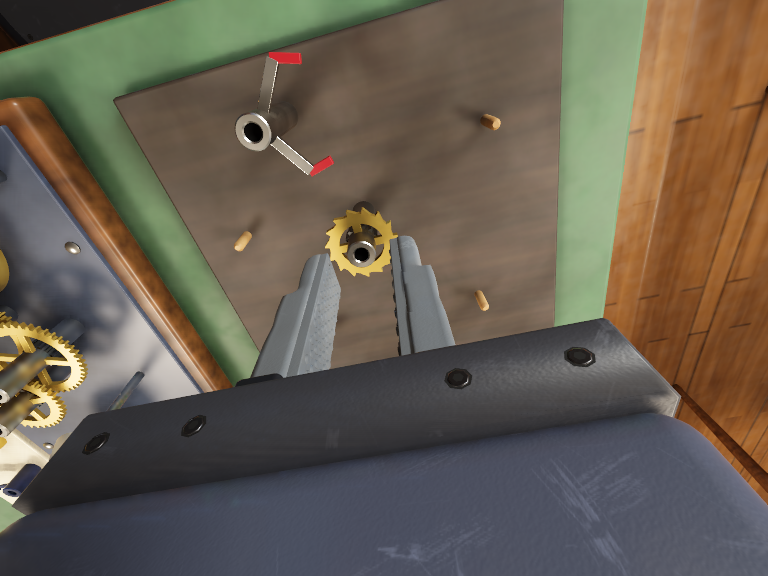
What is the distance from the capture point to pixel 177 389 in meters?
0.265

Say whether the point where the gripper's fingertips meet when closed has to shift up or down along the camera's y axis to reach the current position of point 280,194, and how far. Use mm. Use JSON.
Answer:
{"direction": "up", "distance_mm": 44}

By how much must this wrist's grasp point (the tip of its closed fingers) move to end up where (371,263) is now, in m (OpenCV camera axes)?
(0.003, -0.001, 0.007)

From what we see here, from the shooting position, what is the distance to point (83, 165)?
0.641 feet

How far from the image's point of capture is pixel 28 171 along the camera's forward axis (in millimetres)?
178

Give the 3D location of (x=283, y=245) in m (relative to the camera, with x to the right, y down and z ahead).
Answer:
(-0.064, -0.027, 0.219)

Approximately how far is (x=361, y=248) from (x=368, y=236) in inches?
0.47

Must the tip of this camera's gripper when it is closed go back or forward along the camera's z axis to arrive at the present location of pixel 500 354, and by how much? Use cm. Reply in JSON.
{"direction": "back", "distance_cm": 9.2}

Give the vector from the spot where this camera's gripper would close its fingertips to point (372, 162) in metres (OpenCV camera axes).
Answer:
(0.002, -0.060, 0.038)

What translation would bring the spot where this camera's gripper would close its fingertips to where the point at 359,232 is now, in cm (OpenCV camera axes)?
(-0.3, -1.6, 1.0)

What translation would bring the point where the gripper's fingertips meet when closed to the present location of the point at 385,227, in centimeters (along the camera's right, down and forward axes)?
(1.0, -1.8, 0.9)

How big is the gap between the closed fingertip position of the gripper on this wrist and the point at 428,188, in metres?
0.076

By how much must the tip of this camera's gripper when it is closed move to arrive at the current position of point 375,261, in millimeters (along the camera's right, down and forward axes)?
(5, -3, 19)

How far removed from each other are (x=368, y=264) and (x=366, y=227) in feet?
0.068

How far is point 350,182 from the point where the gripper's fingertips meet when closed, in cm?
6.8

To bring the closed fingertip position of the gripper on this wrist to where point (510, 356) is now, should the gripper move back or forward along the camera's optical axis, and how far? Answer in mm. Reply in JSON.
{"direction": "back", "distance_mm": 93}

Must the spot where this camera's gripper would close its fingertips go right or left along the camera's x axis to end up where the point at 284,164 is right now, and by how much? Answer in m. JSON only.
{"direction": "left", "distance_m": 0.047}

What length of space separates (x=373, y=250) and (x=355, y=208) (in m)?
0.050

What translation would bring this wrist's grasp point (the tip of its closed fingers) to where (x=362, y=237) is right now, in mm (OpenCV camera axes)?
(-1, -13, 5)

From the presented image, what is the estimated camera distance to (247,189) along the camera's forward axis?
20.0 centimetres
